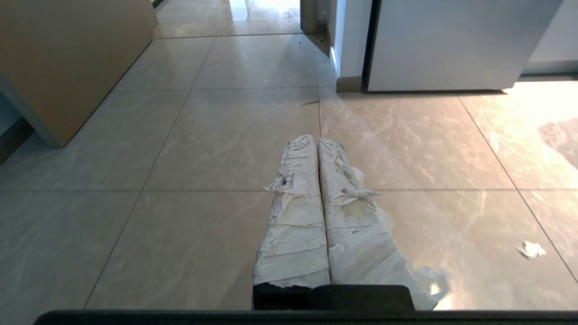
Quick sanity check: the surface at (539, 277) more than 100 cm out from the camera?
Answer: no
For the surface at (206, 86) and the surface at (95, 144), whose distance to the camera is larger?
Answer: the surface at (206, 86)
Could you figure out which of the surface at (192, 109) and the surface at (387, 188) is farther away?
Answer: the surface at (192, 109)
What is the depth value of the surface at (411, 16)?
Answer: approximately 104.9 cm
